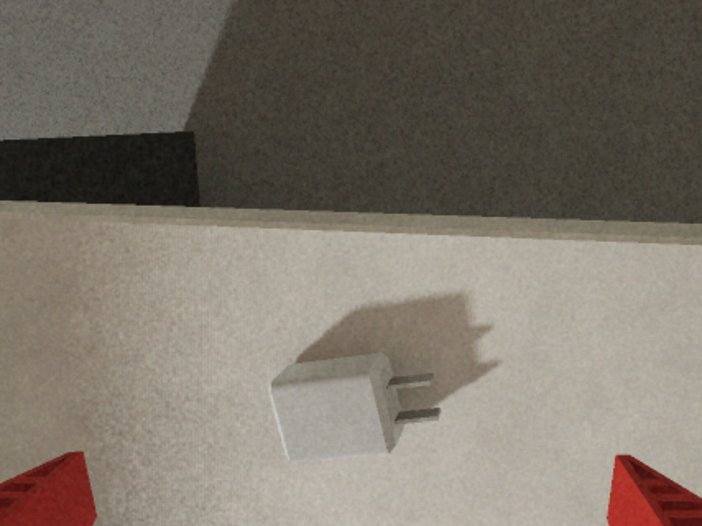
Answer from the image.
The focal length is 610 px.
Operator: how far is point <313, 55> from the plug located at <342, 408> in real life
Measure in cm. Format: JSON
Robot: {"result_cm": 73.8}
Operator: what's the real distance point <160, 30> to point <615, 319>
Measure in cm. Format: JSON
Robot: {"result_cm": 88.6}
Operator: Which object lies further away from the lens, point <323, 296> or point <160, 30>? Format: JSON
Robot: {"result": "point <160, 30>"}
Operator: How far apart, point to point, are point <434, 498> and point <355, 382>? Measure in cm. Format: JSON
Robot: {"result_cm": 6.0}
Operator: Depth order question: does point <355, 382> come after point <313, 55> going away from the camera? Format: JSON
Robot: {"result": false}
